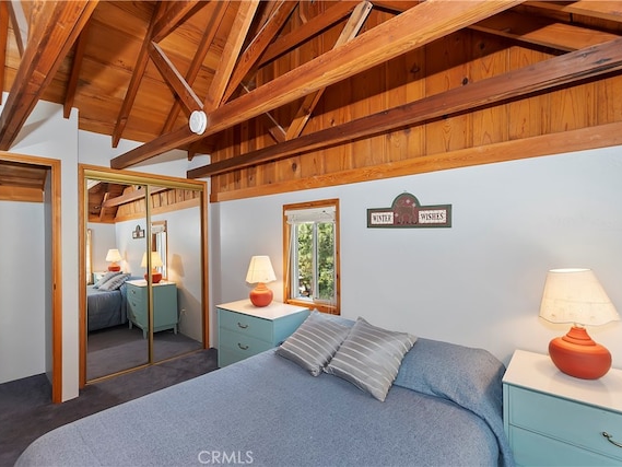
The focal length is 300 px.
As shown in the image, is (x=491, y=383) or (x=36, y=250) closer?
(x=491, y=383)

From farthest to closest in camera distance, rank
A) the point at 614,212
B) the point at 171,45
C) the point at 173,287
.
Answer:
1. the point at 173,287
2. the point at 171,45
3. the point at 614,212

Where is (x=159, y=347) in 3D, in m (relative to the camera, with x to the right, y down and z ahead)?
(-1.86, 1.39, 3.65)

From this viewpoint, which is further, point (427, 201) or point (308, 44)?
point (308, 44)

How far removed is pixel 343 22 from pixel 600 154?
2234mm

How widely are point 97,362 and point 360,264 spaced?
9.73 feet

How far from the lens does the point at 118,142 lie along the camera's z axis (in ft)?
10.8

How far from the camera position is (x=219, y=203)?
4.01 metres

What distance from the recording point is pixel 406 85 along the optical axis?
7.61 feet

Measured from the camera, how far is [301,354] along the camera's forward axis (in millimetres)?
2115

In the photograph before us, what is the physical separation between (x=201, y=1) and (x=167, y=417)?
296 centimetres

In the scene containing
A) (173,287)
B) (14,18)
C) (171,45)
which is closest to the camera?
(14,18)

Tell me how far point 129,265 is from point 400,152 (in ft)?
10.5

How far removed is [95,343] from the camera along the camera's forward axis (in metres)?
3.15

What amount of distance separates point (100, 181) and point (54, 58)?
83.8 inches

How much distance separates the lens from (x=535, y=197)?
1.83m

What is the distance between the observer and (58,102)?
2.84 metres

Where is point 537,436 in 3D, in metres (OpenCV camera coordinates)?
(1.10, 0.99, 1.46)

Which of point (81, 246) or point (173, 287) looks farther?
point (173, 287)

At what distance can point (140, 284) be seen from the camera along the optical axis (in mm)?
3509

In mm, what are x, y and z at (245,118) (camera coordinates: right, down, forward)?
(-377, -660, 1717)

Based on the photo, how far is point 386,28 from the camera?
3.60ft

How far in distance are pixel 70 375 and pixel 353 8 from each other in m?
4.15
